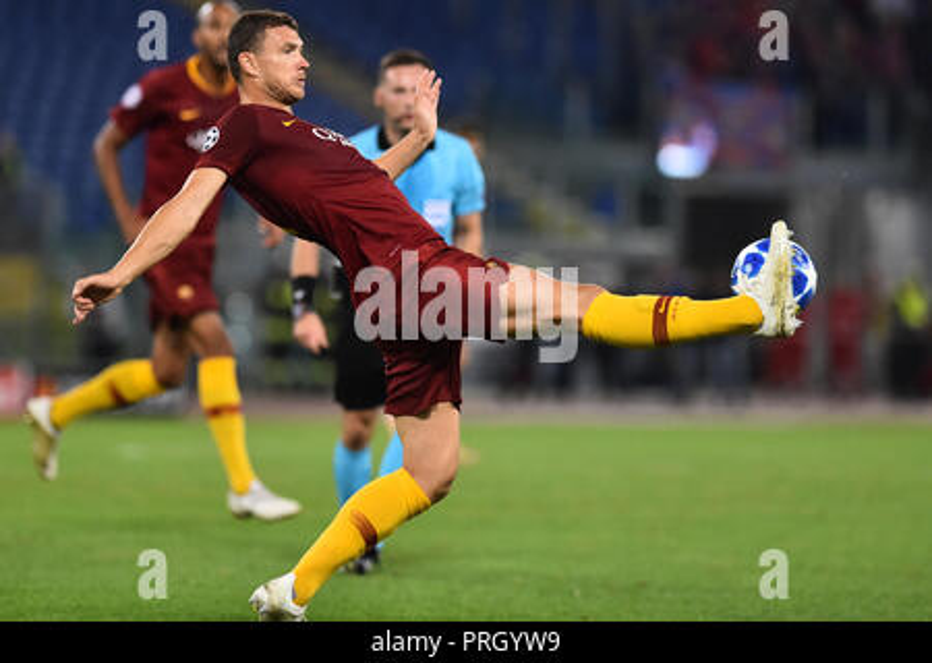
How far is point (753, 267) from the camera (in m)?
8.508
